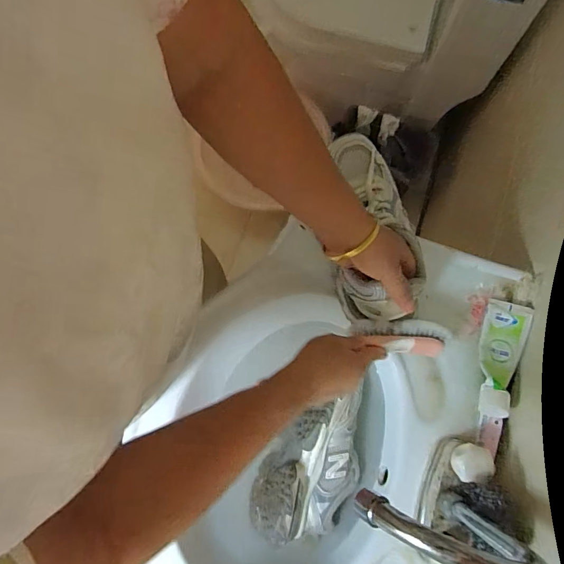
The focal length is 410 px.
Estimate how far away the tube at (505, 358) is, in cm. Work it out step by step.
Opposite edges: (512, 303), (485, 416)
Physical span ≈ 14.4 cm
Span in pixels = sqrt((512 - 485)^2 + (416 - 303)^2) = 116 px
Depth = focal length * physical span / span in pixels = 410 * 14.4 / 116 = 50.9 cm
